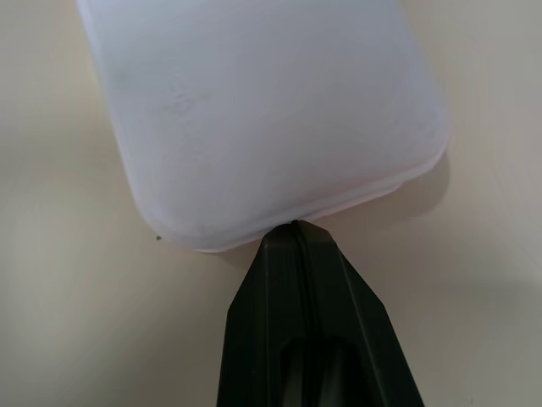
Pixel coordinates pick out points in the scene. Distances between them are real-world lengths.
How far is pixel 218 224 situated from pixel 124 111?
0.04 meters

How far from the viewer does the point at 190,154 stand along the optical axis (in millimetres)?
81

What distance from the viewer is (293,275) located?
2.61 inches

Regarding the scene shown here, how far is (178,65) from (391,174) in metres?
0.06

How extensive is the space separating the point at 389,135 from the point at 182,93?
55 mm

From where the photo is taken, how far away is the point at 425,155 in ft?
0.30

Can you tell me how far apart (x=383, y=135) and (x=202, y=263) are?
0.189ft

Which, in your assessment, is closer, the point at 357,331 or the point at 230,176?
the point at 357,331

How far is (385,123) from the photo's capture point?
0.09 metres

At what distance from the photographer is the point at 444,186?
0.10 meters

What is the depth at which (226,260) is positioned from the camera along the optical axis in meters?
0.09

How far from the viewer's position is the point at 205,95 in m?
0.08

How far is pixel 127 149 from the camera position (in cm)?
8.0

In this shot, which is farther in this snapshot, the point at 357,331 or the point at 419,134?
the point at 419,134

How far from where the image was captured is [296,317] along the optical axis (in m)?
0.06

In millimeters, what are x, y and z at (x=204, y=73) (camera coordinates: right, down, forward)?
(-16, -33, 85)

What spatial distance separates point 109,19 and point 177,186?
0.05 m

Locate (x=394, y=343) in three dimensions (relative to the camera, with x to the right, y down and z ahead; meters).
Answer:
(0.022, 0.024, 0.058)

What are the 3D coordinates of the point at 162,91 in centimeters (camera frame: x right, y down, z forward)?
(-2.6, -2.8, 8.3)
